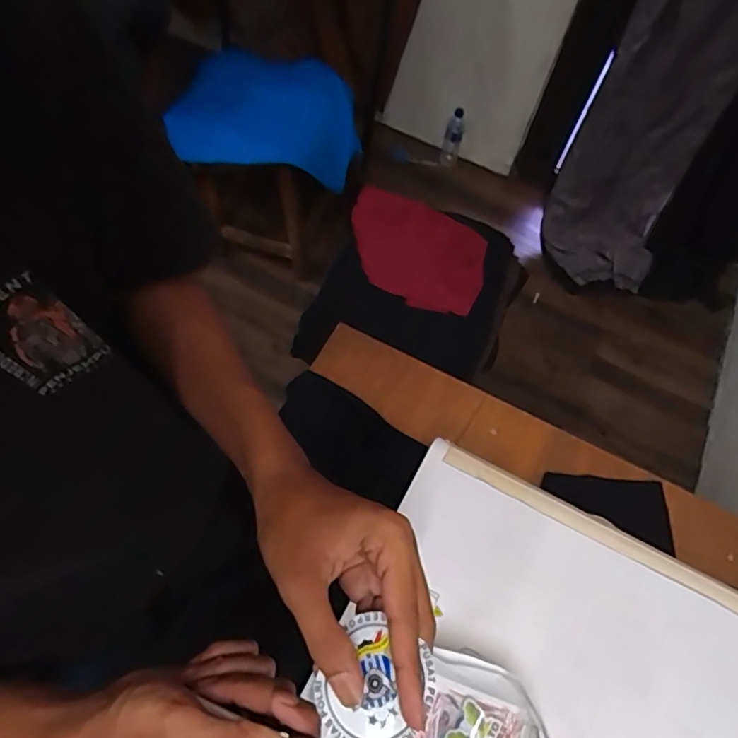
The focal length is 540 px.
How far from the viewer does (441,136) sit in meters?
2.064

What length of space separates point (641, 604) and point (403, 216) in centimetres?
83.1

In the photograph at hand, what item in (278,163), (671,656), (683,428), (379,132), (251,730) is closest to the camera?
(251,730)

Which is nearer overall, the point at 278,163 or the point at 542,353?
the point at 278,163

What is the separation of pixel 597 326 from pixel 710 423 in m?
0.454

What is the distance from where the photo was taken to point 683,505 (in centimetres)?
74.2

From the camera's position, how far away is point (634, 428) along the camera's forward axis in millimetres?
1713

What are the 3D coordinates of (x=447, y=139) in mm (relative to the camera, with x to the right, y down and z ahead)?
(299, -871, 2061)

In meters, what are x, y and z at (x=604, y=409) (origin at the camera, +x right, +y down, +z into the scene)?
(0.754, 0.130, 1.741)

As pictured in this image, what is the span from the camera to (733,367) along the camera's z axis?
177.0 cm

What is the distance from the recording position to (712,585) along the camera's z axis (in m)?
0.534

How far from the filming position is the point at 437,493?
0.570 m

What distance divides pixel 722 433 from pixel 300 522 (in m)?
1.804

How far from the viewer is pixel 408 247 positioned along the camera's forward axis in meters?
1.115

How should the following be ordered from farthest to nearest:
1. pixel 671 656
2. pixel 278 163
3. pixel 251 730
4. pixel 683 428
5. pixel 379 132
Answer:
pixel 379 132, pixel 683 428, pixel 278 163, pixel 671 656, pixel 251 730

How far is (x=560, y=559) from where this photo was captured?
0.541 metres

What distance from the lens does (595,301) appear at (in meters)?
1.882

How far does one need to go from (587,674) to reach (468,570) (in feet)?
0.444

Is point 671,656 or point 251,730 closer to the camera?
point 251,730

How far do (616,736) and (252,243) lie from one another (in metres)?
1.568

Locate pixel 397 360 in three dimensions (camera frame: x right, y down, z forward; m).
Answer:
(0.043, -0.012, 0.810)

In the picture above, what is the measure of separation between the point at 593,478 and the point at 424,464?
296 millimetres
